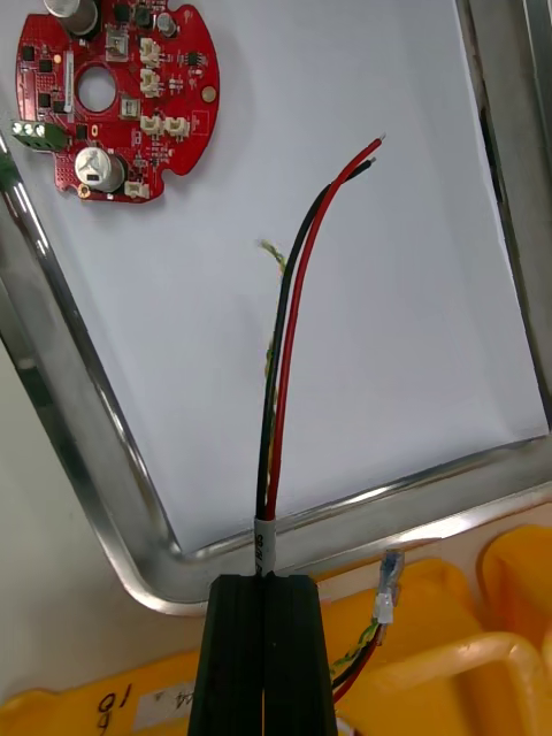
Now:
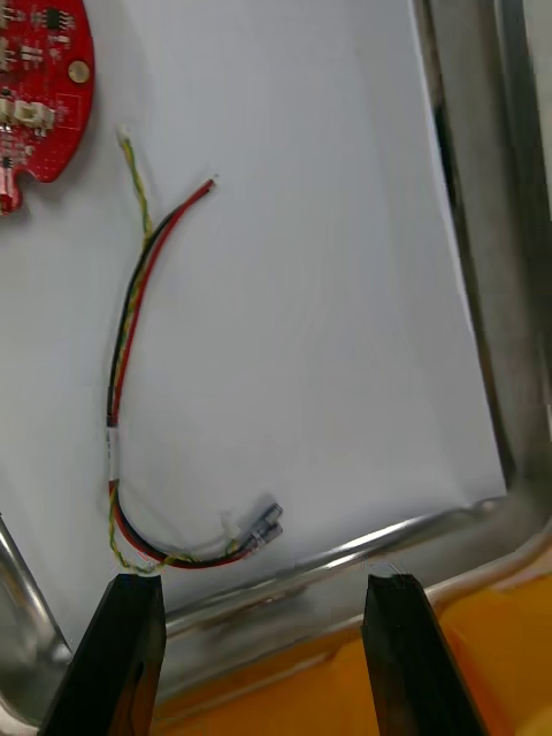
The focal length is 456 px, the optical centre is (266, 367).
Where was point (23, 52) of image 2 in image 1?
[170, 83]
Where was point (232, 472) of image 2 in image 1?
[313, 406]
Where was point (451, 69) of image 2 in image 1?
[492, 72]
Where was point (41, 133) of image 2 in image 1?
[180, 140]
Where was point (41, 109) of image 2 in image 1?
[183, 122]
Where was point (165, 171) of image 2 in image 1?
[264, 165]
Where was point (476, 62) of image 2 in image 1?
[512, 65]
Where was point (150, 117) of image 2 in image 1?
[254, 124]
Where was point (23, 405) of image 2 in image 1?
[154, 347]
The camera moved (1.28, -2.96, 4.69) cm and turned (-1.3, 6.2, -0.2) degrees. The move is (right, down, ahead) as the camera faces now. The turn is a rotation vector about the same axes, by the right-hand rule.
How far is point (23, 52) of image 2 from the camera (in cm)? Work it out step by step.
Match in image 1: (170, 83)
Lens distortion: too large to triangulate
Depth ≈ 13.4 cm
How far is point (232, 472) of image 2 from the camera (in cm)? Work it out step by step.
Match in image 1: (313, 406)
Lens distortion: small
Without the rotation = (313, 406) rotated by (1.3, -6.2, 0.2) degrees = (263, 395)
Shift in y = 395 - 472 = -77 px
Pixels from centre = 395 - 367 = 28 px
Depth = (focal length * move down - pixels from centre * move ahead) / shift = (456 * (-2.96) - 28 * 4.69) / (-77) = (-1349.76 - 131.32) / (-77) = -1481.08 / (-77) = 19.2 cm
